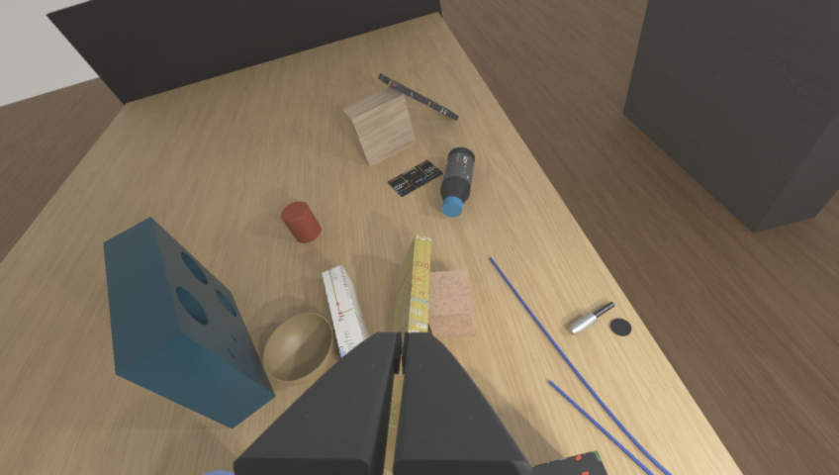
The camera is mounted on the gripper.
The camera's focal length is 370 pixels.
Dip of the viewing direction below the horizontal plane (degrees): 47
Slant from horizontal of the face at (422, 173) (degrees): 0
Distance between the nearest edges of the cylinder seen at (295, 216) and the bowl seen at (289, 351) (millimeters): 159
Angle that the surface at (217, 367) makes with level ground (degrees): 90
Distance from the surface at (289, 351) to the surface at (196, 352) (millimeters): 136
